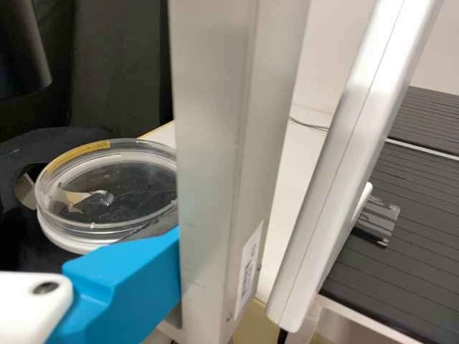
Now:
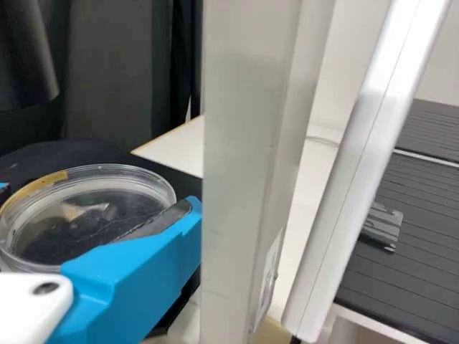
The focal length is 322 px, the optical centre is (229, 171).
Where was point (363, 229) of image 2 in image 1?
[357, 223]
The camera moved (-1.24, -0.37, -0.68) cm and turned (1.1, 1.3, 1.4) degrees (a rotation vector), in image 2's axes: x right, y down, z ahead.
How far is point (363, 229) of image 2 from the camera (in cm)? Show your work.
Match in image 1: (357, 223)
Lens distortion: small
Corrected for the turn = (357, 223) rotated by (-1.1, -1.3, -1.4) degrees = (350, 226)
Disparity in x = 350 − 363 = -13 px
Pixels from centre = 350 − 229 = 121 px
Depth = (focal length × move right − pixels from centre × move ahead) ÷ disparity = (322 × (-1.24) − 121 × (-0.68)) ÷ (-13) = (-399.28 − (-82.28)) ÷ (-13) = -317 ÷ (-13) = 24.4 cm
